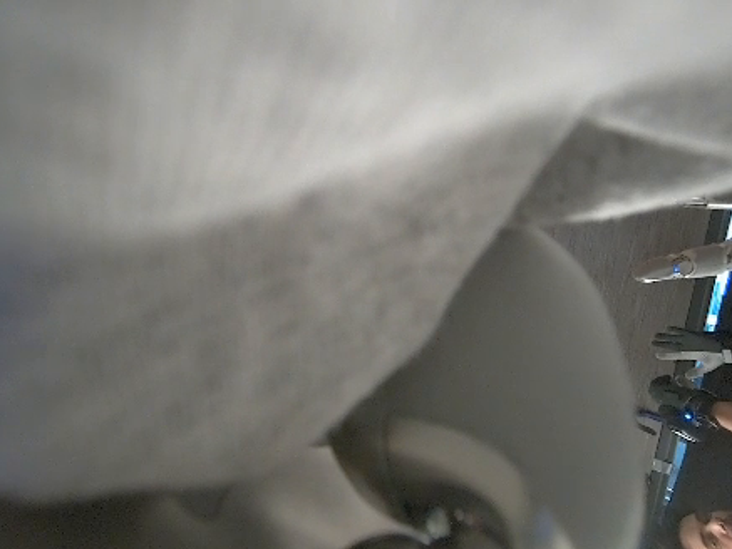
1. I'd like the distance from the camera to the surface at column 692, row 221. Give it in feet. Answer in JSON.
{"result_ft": 5.4}
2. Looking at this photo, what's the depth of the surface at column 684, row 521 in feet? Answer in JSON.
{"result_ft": 5.0}
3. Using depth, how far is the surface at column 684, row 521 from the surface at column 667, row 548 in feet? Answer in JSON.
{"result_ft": 0.4}
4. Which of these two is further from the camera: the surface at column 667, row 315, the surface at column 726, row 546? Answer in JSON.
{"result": "surface at column 667, row 315"}
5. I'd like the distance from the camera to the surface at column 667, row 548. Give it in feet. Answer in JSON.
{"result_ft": 5.1}
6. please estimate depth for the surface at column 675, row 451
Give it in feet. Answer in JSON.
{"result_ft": 5.5}
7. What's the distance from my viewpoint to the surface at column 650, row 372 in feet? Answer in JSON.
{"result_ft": 5.8}
